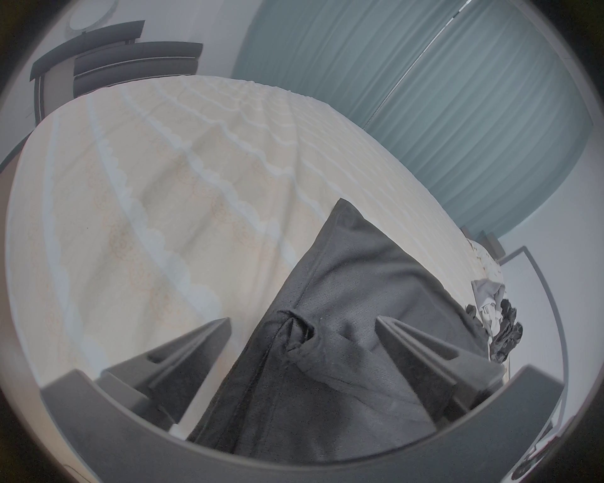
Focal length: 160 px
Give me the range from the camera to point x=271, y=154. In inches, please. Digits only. 8.3
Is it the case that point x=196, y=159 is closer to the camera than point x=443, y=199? Yes.
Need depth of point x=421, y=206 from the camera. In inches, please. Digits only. 20.1
